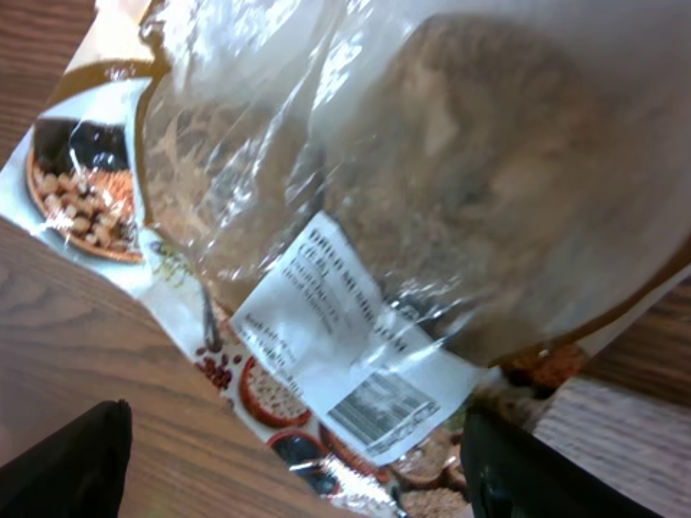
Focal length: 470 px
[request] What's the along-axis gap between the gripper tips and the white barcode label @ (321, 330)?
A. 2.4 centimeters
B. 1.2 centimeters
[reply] B
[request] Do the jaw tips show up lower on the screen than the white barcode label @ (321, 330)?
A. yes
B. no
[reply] A
